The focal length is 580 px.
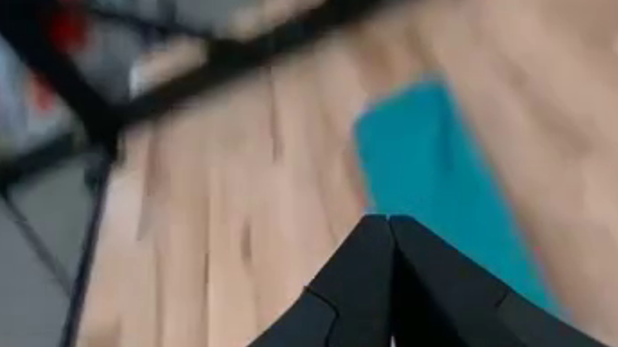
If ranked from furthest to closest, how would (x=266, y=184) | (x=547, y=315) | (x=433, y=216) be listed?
(x=266, y=184) > (x=433, y=216) > (x=547, y=315)

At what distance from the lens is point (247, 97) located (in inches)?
28.29

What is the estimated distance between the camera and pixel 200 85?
0.773 metres

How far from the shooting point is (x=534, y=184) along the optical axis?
0.435 meters

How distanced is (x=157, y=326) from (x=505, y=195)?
0.320 m

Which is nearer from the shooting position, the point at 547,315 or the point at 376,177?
the point at 547,315

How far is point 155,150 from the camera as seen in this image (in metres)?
0.739

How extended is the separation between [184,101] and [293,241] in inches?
13.60

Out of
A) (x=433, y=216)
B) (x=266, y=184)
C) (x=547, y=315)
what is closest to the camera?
(x=547, y=315)

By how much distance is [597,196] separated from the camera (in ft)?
1.317

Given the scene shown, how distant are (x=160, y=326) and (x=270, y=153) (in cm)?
20.2

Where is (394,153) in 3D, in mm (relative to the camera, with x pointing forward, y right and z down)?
(474, 70, -16)

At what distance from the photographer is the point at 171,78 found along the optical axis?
32.43 inches

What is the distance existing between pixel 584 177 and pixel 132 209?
0.480 metres

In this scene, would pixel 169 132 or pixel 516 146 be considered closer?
pixel 516 146

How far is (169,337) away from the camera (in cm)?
51.2

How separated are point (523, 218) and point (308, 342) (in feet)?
1.287

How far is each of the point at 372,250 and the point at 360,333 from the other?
0.025 meters

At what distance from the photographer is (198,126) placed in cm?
72.6

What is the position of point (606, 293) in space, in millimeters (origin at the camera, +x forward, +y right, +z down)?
(353, 184, 75)

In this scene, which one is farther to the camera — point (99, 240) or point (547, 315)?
point (99, 240)

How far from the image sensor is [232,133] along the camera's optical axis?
0.681 m

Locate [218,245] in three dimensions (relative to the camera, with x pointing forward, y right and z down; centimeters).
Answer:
(56.2, -8.5, 6.8)
